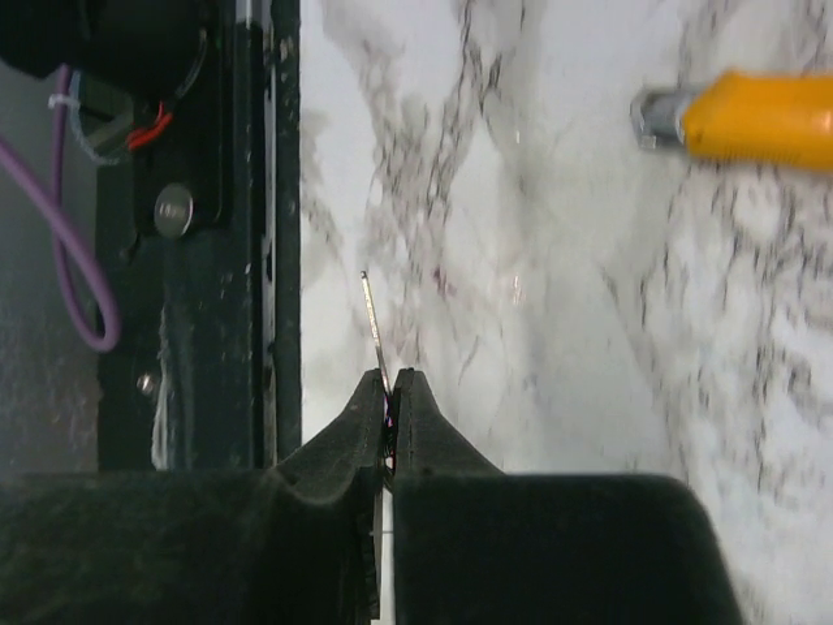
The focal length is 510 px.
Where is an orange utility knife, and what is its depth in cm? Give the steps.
Position in the image: (764, 117)
Edges: (731, 160), (734, 72)
Size in the image = sqrt((734 - 731)^2 + (160 - 72)^2) = 88 px
Physical size ≈ 2.8 cm
Distance from the camera = focal length * physical size / size in the image = 510 * 2.8 / 88 = 16.2 cm
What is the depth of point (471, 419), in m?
0.213
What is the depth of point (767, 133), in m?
0.155
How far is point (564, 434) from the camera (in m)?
0.197
